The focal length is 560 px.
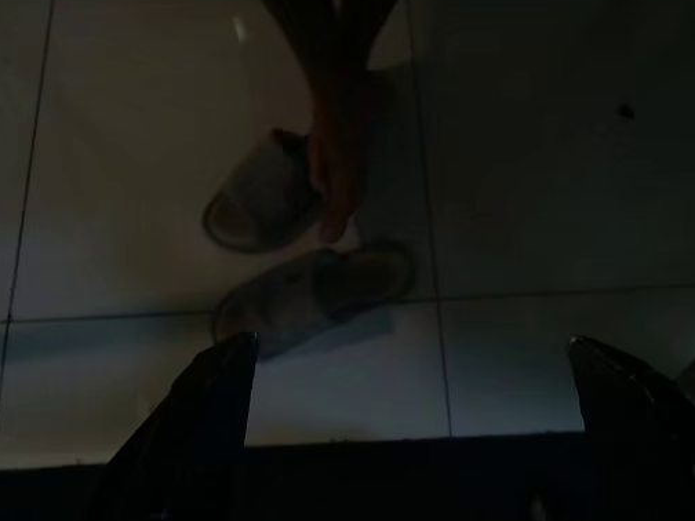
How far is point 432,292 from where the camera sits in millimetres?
726

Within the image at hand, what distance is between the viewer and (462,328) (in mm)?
711

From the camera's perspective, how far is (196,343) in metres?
0.707

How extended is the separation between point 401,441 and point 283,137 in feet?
1.319

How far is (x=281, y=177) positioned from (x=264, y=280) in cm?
13.1

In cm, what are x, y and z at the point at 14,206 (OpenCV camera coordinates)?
(-44.7, -7.3, 77.8)

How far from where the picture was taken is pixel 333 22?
0.665 m

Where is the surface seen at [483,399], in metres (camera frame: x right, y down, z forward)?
(0.167, 0.171, 0.684)

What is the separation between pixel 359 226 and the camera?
75.5cm

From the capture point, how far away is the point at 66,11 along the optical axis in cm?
88.2

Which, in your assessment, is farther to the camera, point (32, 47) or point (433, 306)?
point (32, 47)

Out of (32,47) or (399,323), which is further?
(32,47)

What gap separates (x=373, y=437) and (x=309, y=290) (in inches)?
7.62

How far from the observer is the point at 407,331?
2.331 feet

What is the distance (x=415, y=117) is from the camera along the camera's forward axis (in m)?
0.810

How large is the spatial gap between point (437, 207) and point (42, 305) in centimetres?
52.8

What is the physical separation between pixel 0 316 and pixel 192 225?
10.31 inches

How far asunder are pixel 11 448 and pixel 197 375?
722mm

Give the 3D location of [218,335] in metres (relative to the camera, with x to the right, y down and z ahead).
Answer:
(-0.156, 0.092, 0.694)

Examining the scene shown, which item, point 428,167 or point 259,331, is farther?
point 428,167

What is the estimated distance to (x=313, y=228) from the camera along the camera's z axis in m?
0.749
